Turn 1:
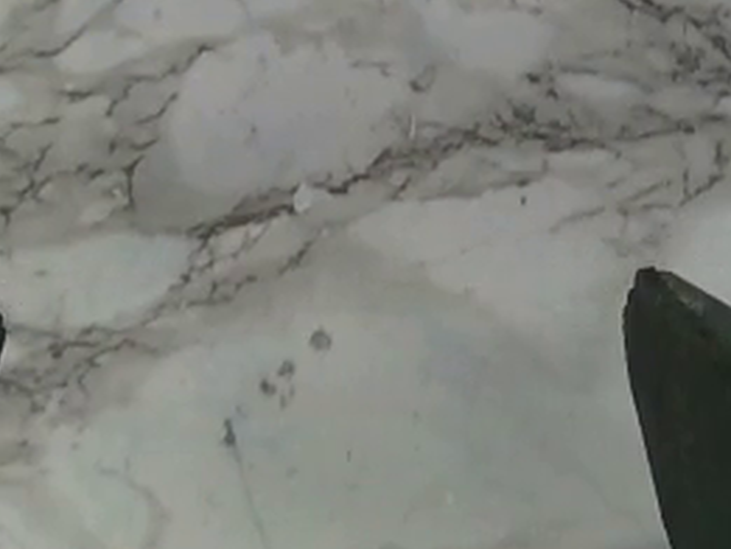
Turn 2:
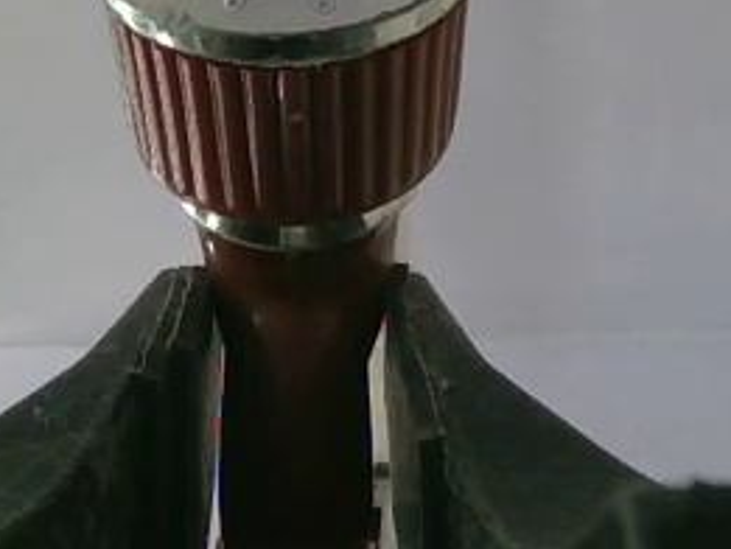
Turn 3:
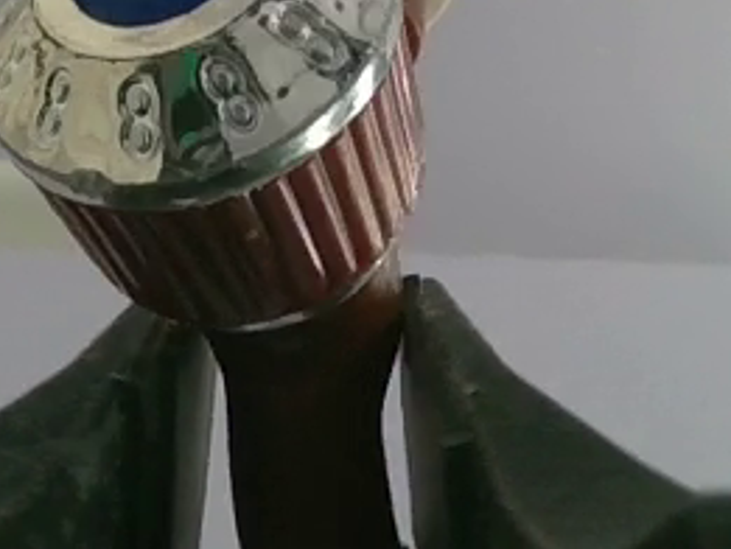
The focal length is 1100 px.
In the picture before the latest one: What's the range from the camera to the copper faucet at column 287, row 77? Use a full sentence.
The copper faucet at column 287, row 77 is at a depth of 101 millimetres.
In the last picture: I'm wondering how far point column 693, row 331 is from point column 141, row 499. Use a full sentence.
The actual distance between point column 141, row 499 and point column 693, row 331 is close to 677 millimetres.
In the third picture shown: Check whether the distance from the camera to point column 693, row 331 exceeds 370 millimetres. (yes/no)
Yes
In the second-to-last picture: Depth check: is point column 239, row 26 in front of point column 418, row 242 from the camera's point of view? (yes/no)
Yes
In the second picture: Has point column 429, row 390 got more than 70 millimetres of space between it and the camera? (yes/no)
Yes
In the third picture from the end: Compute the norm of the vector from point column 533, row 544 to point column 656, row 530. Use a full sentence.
Point column 656, row 530 lies at a distance from point column 533, row 544 of about 29 millimetres.
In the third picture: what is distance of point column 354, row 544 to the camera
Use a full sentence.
The distance between the lens and point column 354, row 544 is 133 millimetres.
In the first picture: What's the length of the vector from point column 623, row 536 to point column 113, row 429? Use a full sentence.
From point column 623, row 536 to point column 113, row 429 it is 137 millimetres.
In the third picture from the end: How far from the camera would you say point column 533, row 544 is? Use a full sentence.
Measured from the camera, point column 533, row 544 is 272 millimetres away.
